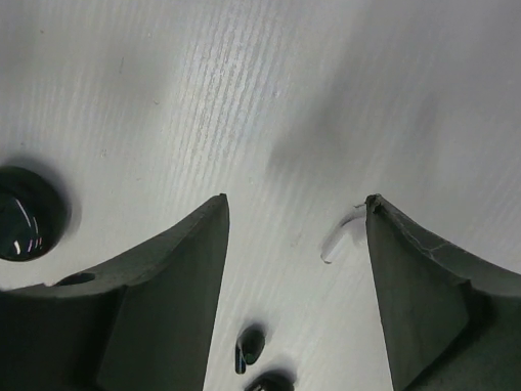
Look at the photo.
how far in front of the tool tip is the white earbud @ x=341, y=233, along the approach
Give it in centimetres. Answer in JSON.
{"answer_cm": 0.7}
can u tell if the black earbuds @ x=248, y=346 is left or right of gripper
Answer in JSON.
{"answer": "left"}
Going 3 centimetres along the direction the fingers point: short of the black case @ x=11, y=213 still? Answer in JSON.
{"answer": false}
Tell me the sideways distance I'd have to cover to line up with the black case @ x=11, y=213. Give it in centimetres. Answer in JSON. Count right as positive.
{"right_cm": -13.4}
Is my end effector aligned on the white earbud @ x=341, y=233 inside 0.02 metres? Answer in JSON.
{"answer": false}
